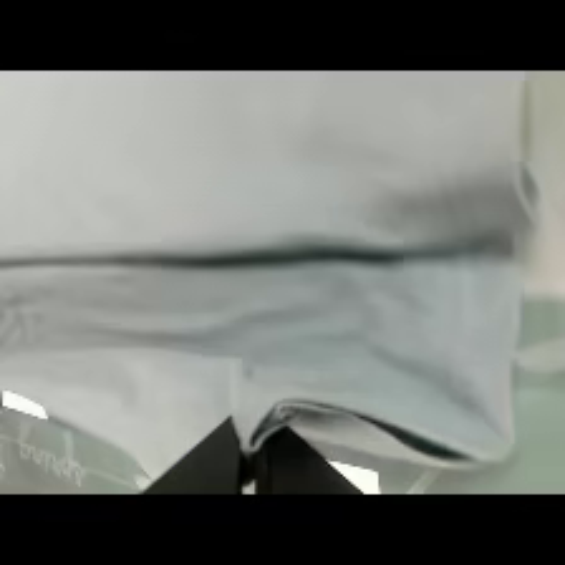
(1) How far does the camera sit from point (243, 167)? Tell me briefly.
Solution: Point (243, 167) sits 249 mm from the camera.
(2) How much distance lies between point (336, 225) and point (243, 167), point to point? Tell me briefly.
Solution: Point (336, 225) and point (243, 167) sit about 49 mm from each other.
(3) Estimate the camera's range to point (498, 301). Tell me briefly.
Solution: The depth of point (498, 301) is 207 mm.
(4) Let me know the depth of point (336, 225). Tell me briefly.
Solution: Point (336, 225) sits 232 mm from the camera.
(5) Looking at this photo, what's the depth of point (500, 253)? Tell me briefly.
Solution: Point (500, 253) has a depth from the camera of 200 mm.
